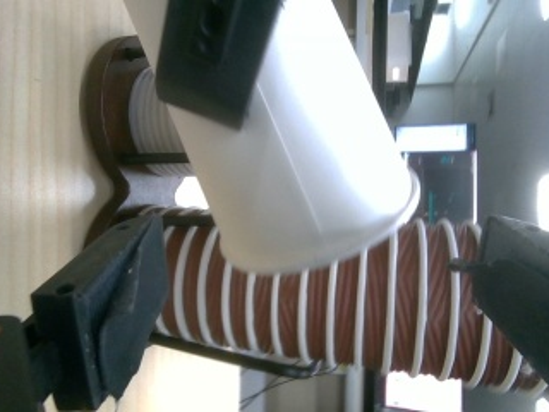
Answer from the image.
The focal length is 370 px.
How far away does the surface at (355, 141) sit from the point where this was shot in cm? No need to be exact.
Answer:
11 cm
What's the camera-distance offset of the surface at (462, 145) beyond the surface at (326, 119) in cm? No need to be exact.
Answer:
226 cm
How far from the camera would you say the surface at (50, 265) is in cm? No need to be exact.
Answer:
20 cm
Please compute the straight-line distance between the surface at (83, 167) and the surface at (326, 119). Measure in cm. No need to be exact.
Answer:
17 cm
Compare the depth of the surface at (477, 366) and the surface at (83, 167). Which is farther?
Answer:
the surface at (83, 167)
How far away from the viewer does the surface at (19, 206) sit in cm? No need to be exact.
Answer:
18 cm
